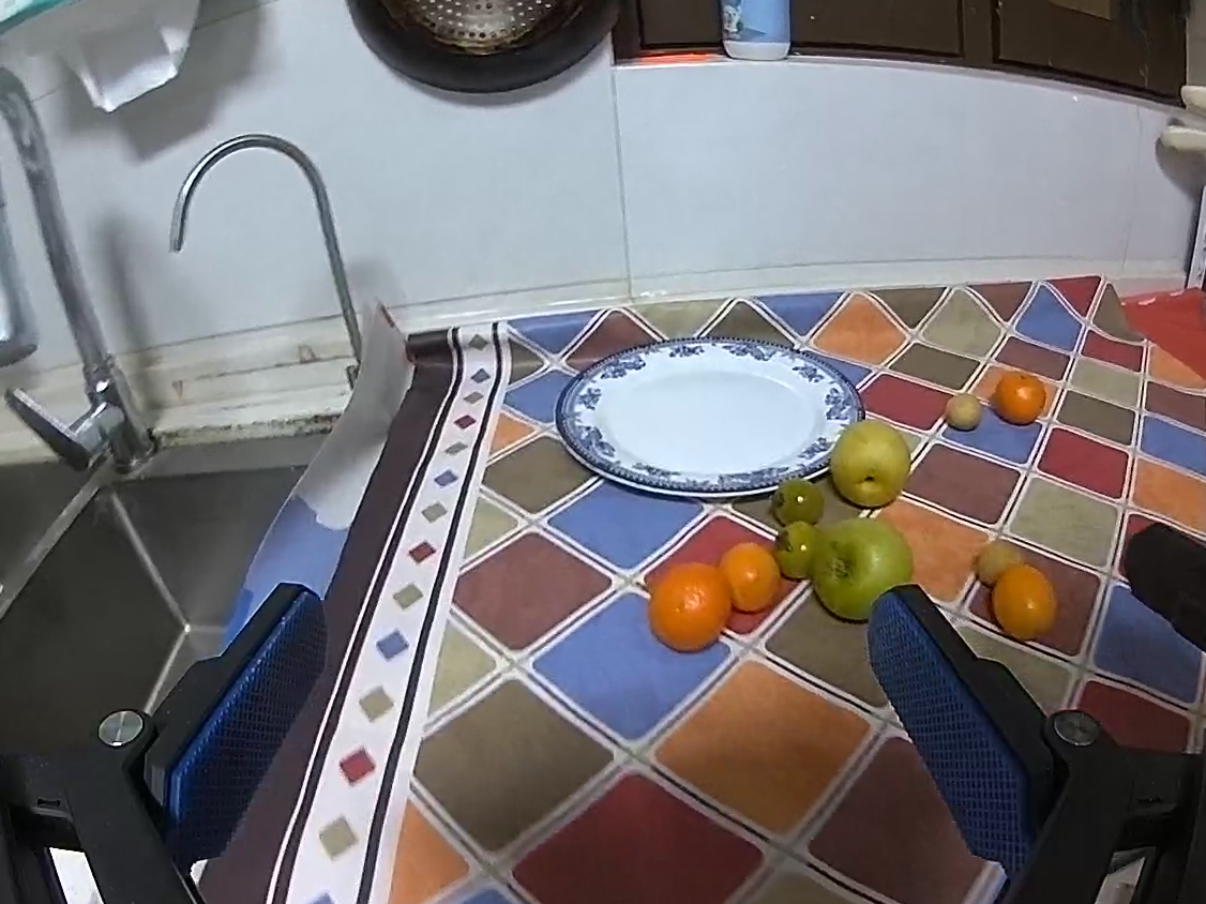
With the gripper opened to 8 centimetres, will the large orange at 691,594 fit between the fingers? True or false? True
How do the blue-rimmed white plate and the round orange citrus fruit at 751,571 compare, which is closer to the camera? The round orange citrus fruit
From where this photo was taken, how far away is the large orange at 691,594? 28.1 centimetres
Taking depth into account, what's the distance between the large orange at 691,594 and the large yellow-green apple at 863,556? 8.1 centimetres
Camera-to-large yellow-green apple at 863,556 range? 27.6 centimetres
